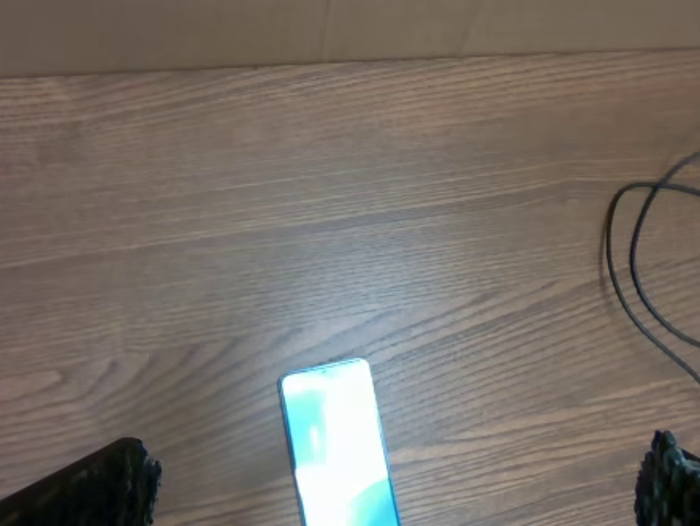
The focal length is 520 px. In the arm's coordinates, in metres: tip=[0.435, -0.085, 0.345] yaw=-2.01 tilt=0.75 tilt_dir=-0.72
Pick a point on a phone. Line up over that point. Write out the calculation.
Phone: pixel (330, 404)
Where the gripper would land: (294, 432)
Gap right in the image ≈ 0.027 m
Gap up in the image ≈ 0.023 m
Image right, in the arm's axes = (cos(yaw), sin(yaw)) = (cos(-2.01), sin(-2.01)) = (-0.425, -0.905)
Image up, in the arm's axes = (-sin(yaw), cos(yaw)) = (0.905, -0.425)
Move = gap right × image right + gap up × image up = 0.027 × (-0.425, -0.905) + 0.023 × (0.905, -0.425) = (0.009, -0.034) m
Goal = tip + move = (0.435, -0.085) + (0.009, -0.034) = (0.444, -0.119) m
Distance to move = √(0.009² + (-0.034)²) = 0.035 m
Already lined up (within 0.02 m)? 0.035 ≥ 0.02, so no
